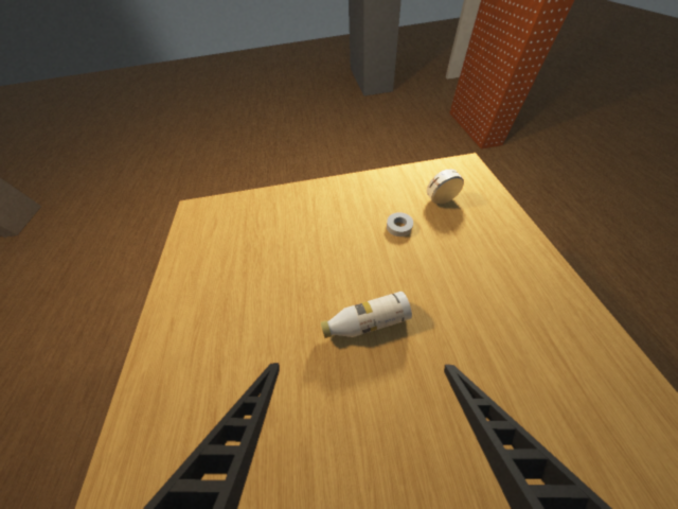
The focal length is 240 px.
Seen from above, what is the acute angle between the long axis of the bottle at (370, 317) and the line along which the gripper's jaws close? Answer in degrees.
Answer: 16
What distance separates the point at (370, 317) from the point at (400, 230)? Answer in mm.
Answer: 241
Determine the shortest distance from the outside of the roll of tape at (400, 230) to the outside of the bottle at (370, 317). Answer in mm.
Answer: 164
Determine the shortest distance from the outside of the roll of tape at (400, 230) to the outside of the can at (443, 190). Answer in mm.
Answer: 75
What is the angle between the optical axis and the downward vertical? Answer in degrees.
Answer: 35
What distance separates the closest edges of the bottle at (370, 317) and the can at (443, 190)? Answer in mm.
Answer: 278
